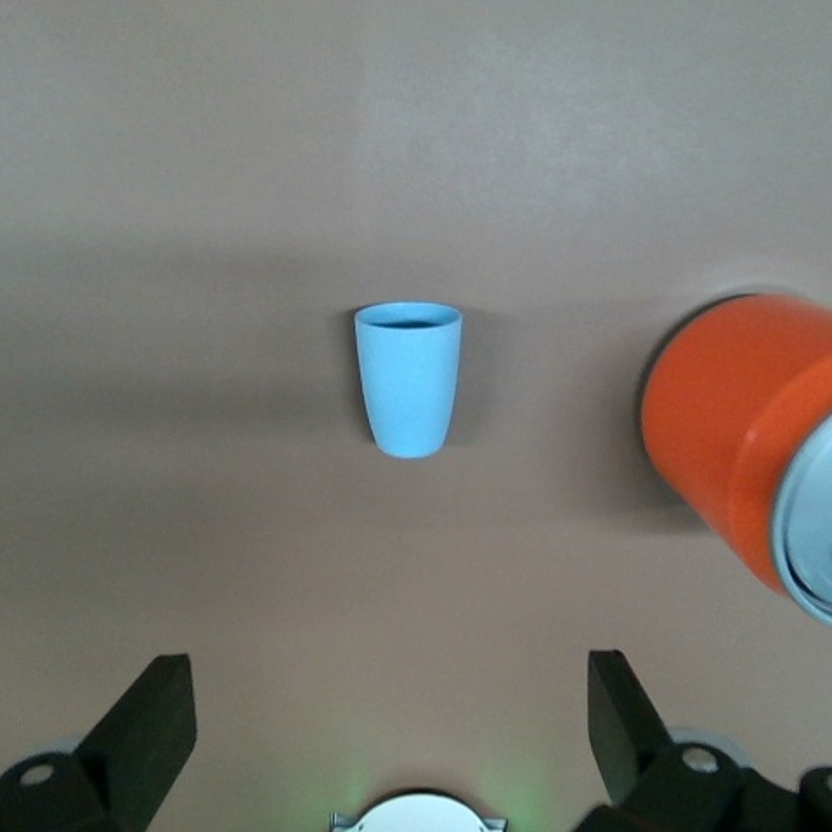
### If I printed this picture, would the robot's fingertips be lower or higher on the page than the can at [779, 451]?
lower

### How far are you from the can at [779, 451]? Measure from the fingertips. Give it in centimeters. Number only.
29.3

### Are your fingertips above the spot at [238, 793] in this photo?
yes

